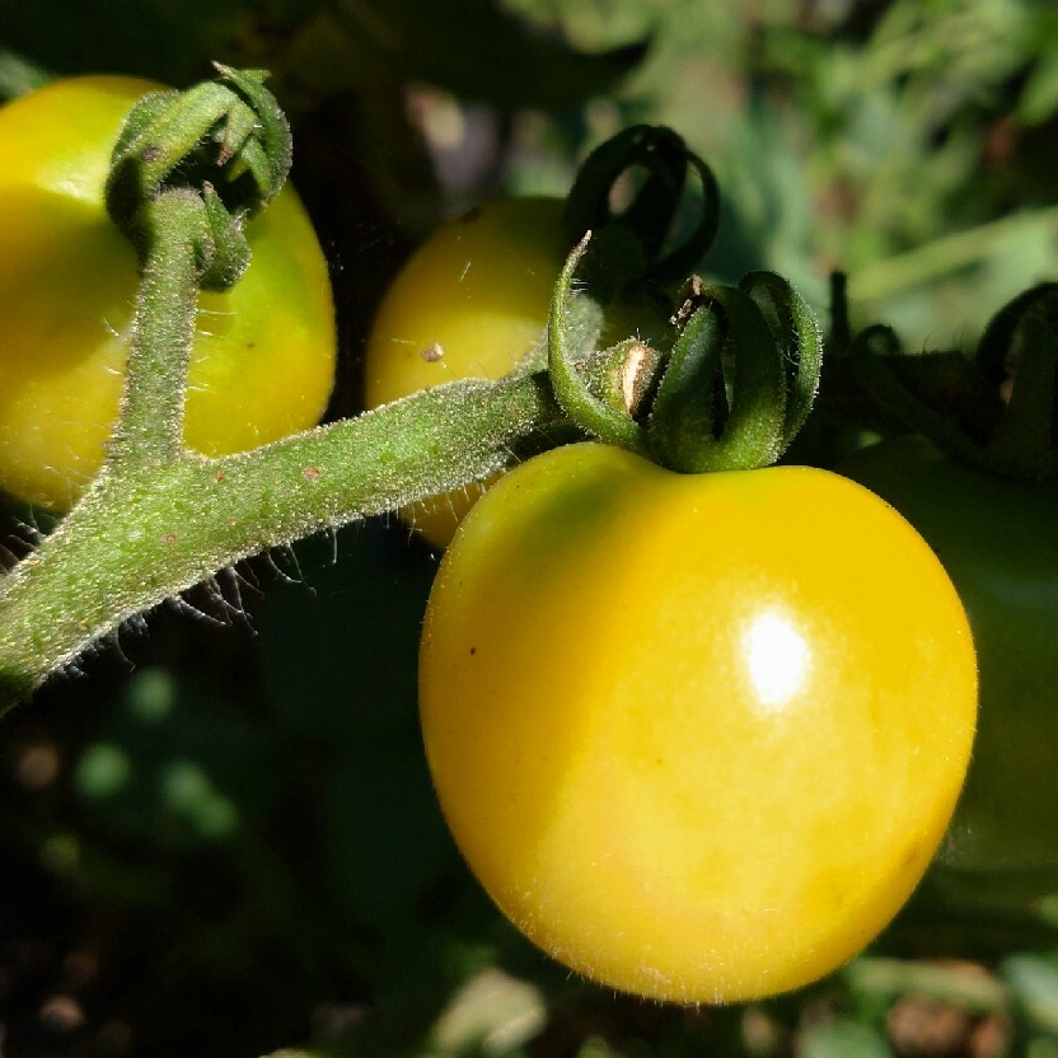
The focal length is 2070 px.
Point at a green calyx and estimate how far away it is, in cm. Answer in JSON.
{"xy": [697, 374], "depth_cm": 11.9}
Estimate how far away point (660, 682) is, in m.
0.112
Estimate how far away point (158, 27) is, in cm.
15.1
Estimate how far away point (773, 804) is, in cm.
11.1
